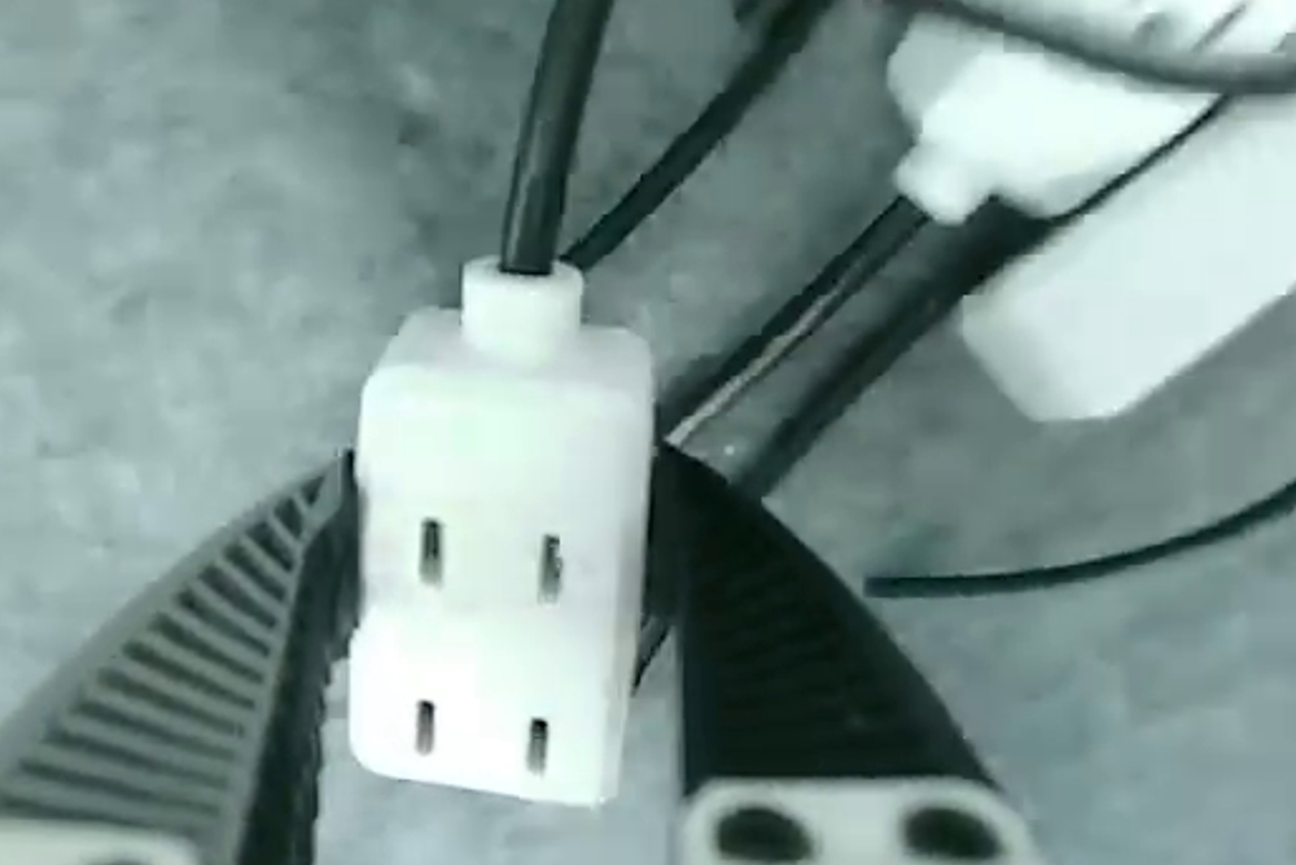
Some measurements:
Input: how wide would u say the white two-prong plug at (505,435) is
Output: Close to 3 cm.
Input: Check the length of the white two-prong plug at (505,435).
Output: Looks like 5 cm.
